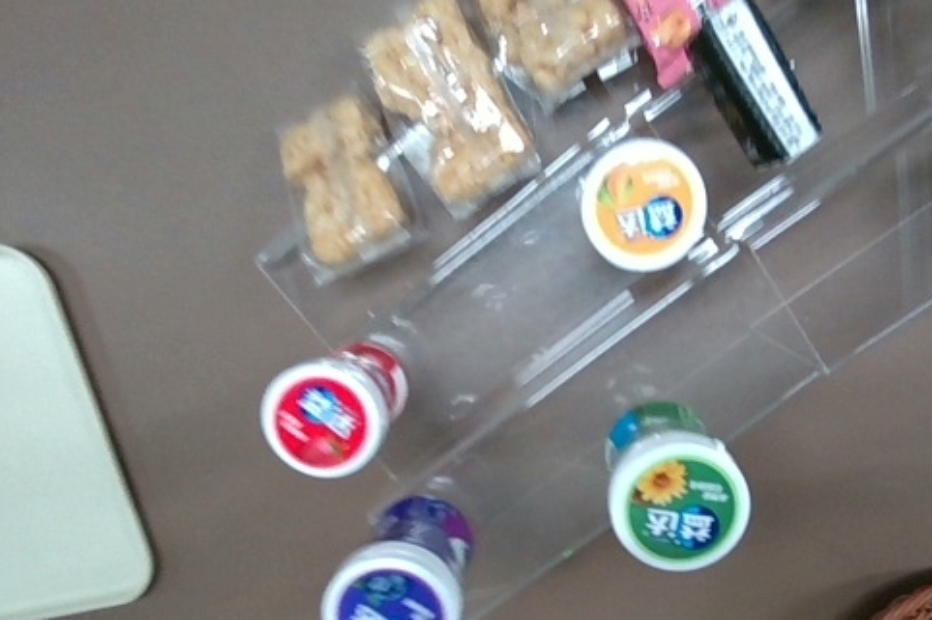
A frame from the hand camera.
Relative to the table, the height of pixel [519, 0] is 0.036 m.
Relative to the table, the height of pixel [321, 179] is 0.040 m.
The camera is 0.507 m above the table.
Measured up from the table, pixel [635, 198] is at 0.169 m.
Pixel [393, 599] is 0.232 m above the table.
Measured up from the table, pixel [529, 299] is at 0.000 m.
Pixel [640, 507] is 0.231 m above the table.
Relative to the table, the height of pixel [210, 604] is 0.000 m.
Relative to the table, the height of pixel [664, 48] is 0.061 m.
